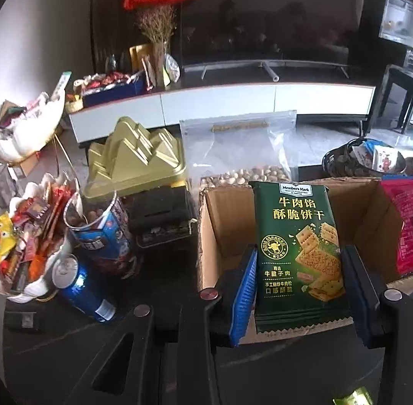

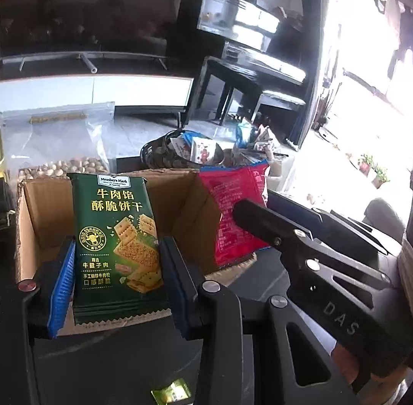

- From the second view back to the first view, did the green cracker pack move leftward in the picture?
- No
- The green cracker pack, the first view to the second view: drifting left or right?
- Left
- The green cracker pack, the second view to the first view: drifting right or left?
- Right
